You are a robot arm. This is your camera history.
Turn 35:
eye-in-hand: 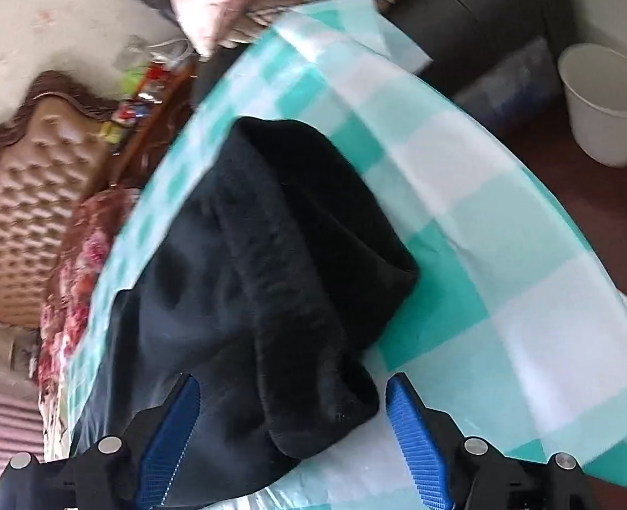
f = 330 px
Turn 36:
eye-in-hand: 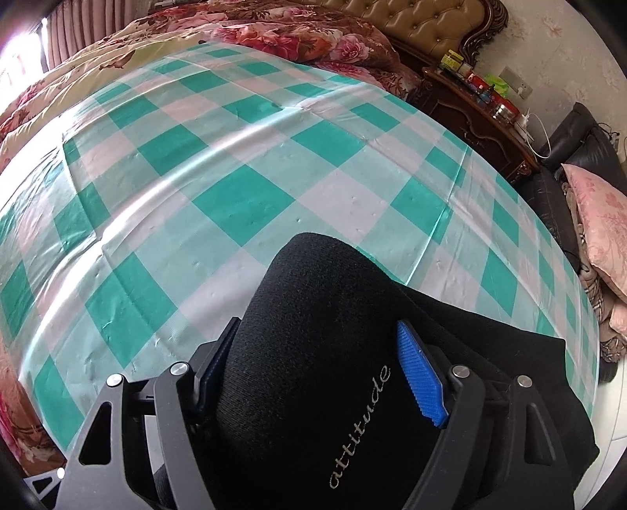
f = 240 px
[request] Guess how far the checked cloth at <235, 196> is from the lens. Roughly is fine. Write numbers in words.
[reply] Seven inches.
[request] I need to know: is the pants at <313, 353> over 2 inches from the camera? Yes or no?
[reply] Yes.
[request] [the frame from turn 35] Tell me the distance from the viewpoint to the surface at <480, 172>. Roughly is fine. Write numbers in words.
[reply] Six inches.
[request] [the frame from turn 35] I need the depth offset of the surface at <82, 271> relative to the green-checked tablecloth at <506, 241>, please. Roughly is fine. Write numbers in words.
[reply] Thirty-six inches.
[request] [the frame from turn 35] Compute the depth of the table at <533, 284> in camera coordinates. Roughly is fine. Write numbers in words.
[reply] Five inches.
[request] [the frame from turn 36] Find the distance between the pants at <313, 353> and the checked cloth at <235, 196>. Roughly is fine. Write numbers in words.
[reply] Five inches.
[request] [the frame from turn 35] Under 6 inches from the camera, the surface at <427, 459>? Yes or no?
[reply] Yes.
